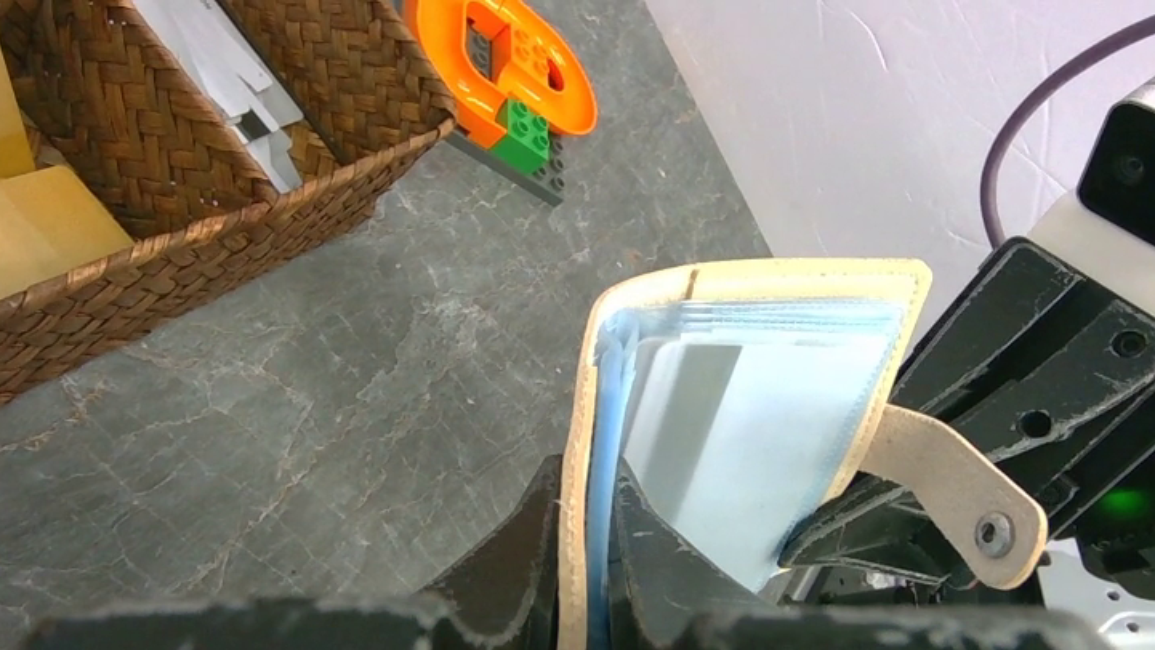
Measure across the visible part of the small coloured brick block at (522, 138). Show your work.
Actual size: about 3.4 cm
Endpoints: (500, 123), (549, 156)
Size in the image = sqrt((549 - 500)^2 + (156 - 123)^2) = 59 px
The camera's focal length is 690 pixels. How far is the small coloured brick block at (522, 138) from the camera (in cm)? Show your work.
Distance = focal length * actual size / size in the image = 690 * 3.4 / 59 = 39.8 cm
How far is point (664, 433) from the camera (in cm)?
15.4
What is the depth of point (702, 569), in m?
0.086
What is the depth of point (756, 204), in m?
0.733
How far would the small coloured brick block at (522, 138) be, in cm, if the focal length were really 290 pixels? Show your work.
Distance = focal length * actual size / size in the image = 290 * 3.4 / 59 = 16.7 cm
